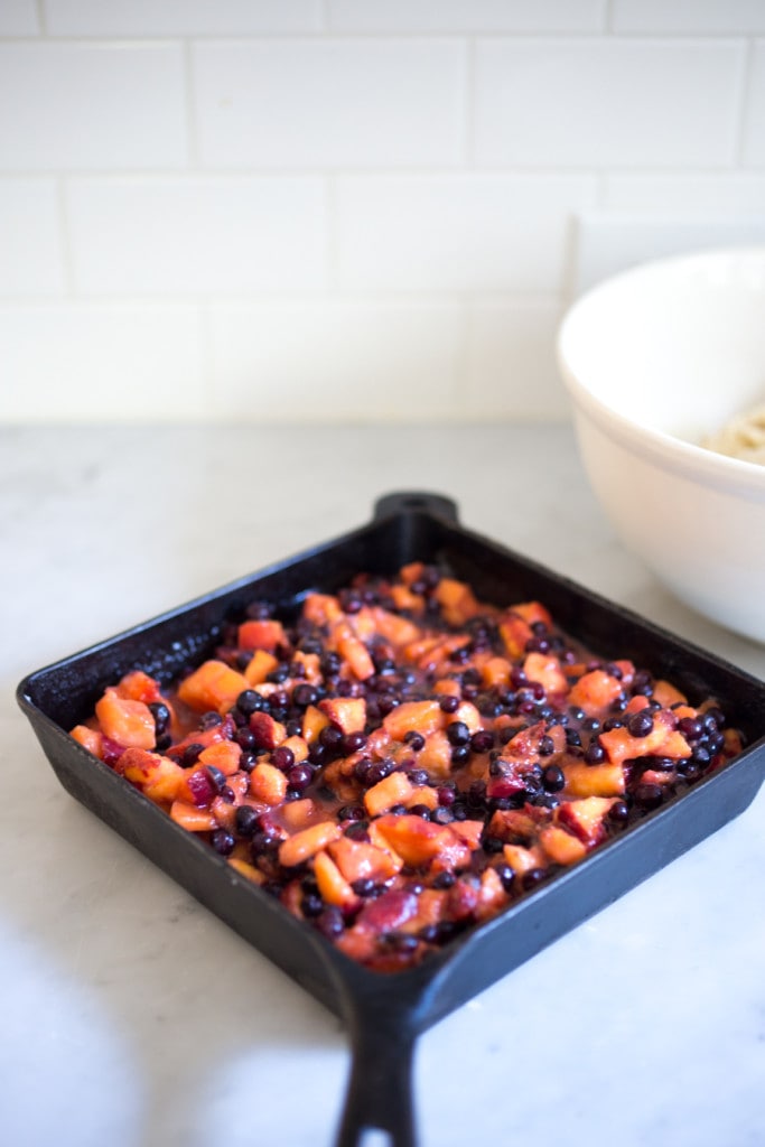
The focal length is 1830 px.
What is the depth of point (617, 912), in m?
0.69
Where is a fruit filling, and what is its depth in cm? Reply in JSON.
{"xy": [407, 755], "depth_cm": 72.3}
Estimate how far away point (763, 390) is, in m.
0.90
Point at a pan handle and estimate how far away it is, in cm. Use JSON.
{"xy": [416, 505], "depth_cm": 85.5}
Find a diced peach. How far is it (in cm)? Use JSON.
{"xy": [422, 841], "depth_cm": 67.1}
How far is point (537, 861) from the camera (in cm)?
66.8
